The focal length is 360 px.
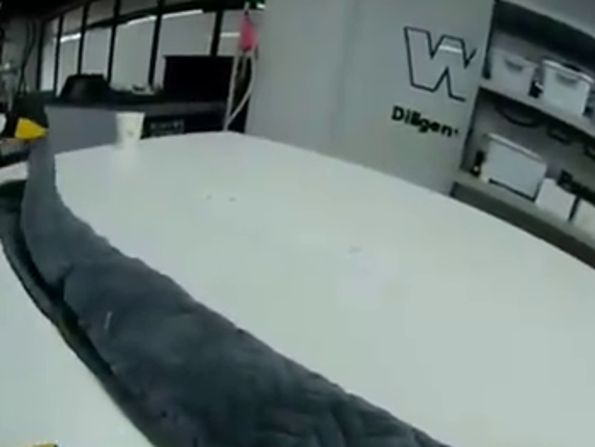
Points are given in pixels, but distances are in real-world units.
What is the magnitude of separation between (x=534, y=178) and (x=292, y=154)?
167.5 centimetres

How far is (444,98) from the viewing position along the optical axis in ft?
7.755

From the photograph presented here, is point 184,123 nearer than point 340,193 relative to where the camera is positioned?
No

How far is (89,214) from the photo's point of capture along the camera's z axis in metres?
0.426

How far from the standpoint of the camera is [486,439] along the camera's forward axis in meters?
0.201

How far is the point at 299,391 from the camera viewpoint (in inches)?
7.39

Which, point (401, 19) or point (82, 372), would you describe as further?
point (401, 19)

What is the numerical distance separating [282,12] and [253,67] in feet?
1.738

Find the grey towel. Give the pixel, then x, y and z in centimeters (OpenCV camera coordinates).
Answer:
(258, 430), at (-1.8, 10.2, 15.7)

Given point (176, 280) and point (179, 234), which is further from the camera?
point (179, 234)

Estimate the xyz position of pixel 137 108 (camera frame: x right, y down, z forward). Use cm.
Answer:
(-103.7, -81.6, 218.2)

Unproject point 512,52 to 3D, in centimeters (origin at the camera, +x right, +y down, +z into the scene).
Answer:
(148.5, -125.5, 198.3)

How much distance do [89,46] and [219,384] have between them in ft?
20.665

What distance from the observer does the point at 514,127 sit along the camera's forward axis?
2151 mm

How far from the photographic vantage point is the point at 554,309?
439mm

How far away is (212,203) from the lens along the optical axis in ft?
1.715

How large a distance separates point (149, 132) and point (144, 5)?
3029 millimetres

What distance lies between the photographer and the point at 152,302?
236 mm
